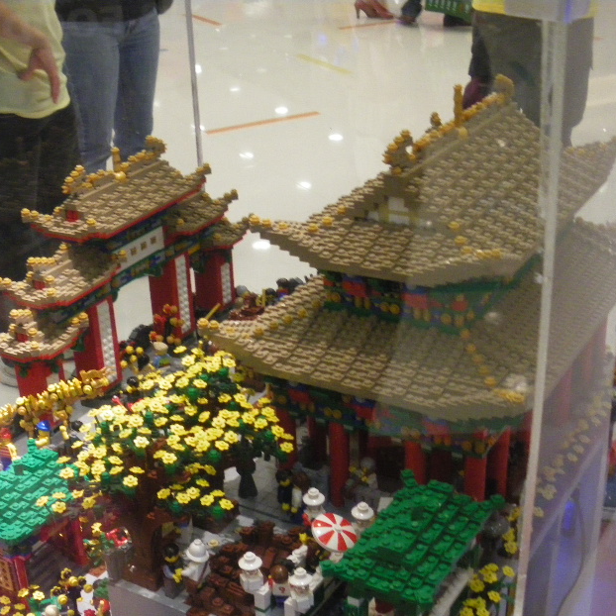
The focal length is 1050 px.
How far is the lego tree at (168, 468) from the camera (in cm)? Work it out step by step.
Opposite edges: (131, 578), (290, 434)
True size ≈ 15.8 cm
Apparent size = √((290 − 131)² + (578 − 434)²) = 215 px
Distance from the camera = focal length × true size / apparent size = 1050 × 15.8 / 215 = 77.2 cm
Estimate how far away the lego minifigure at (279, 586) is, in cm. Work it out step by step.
Opposite edges: (278, 562), (278, 605)
True size ≈ 3.0 cm
Apparent size = 605 − 562 = 43 px
Distance from the camera = focal length × true size / apparent size = 1050 × 3.0 / 43 = 73.3 cm
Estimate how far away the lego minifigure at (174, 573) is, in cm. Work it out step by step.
Opposite edges: (173, 542), (171, 597)
True size ≈ 3.9 cm
Apparent size = √((173 − 171)² + (597 − 542)²) = 55 px
Distance from the camera = focal length × true size / apparent size = 1050 × 3.9 / 55 = 74.5 cm
